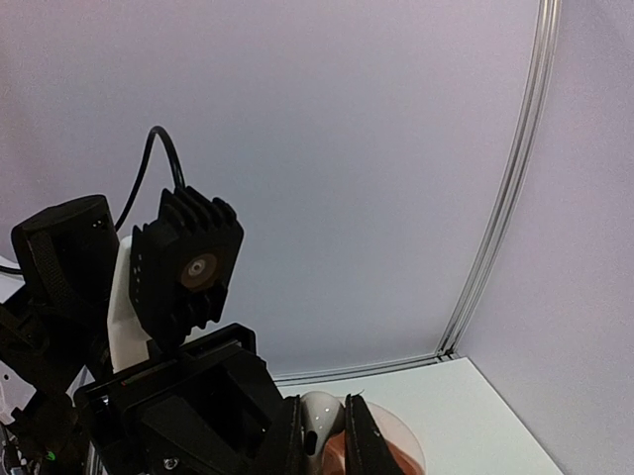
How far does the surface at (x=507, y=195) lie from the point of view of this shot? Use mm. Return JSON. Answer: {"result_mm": 605}
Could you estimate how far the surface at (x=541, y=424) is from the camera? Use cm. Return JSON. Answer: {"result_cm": 47.8}
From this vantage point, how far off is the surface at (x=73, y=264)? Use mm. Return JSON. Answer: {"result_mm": 153}
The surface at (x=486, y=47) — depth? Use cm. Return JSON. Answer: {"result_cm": 47.5}
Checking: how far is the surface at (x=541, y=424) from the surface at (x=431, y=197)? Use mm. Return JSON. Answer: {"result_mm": 492}
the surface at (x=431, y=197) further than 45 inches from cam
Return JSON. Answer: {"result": false}
